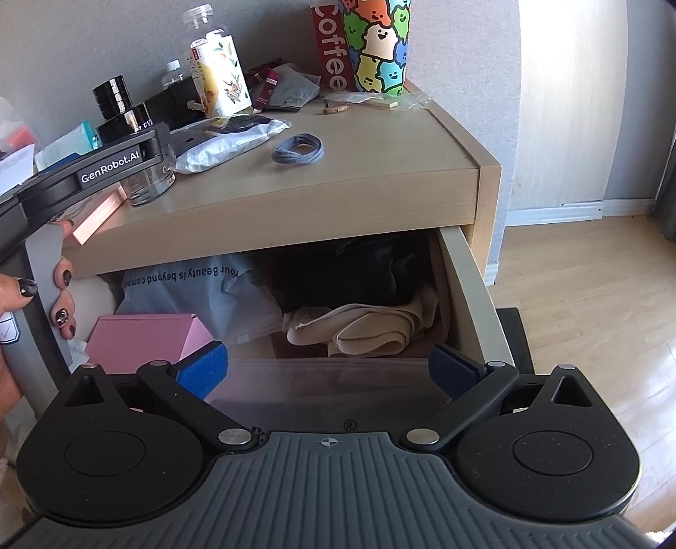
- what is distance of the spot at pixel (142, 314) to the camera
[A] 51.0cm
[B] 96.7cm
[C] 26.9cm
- [C] 26.9cm
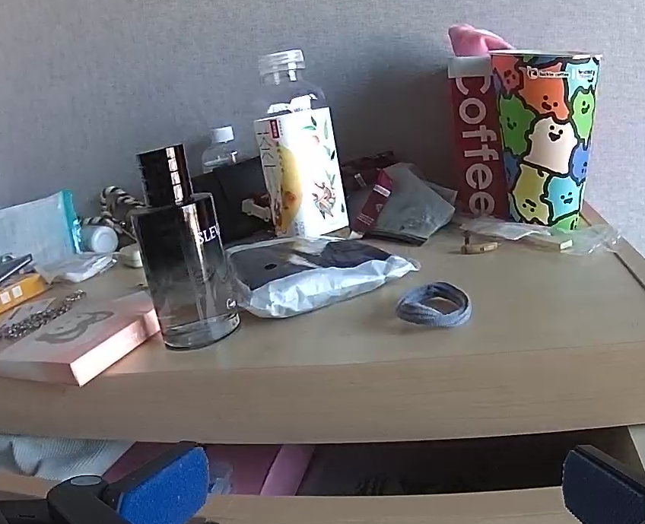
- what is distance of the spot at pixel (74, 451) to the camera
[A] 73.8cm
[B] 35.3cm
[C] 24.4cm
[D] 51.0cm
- [B] 35.3cm
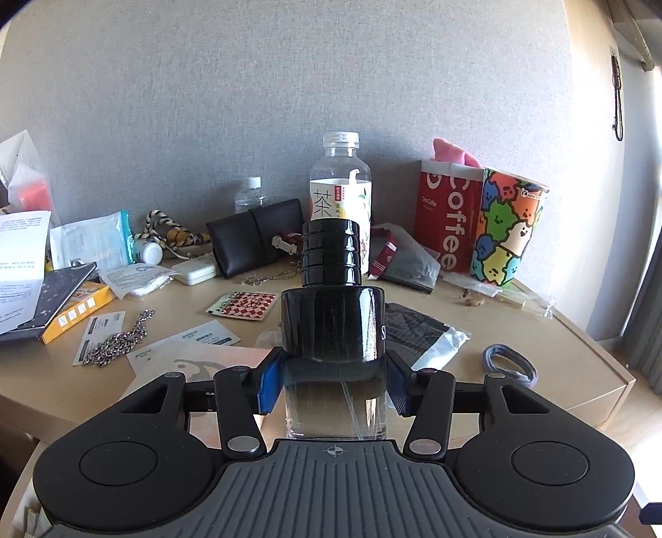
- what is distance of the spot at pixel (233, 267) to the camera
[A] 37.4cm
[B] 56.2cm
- [A] 37.4cm
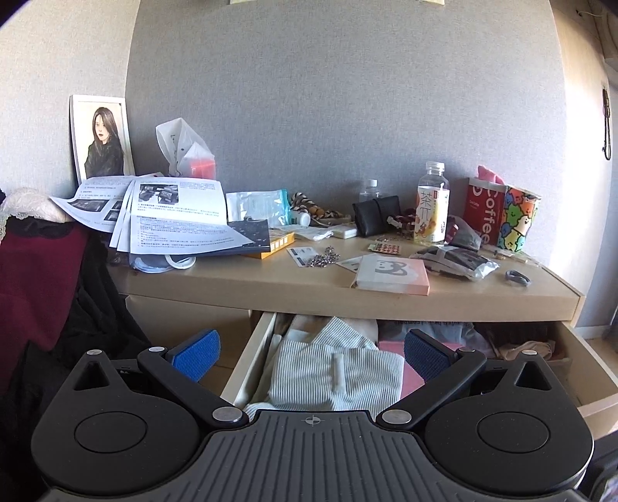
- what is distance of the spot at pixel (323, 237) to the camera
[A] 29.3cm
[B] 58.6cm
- [B] 58.6cm
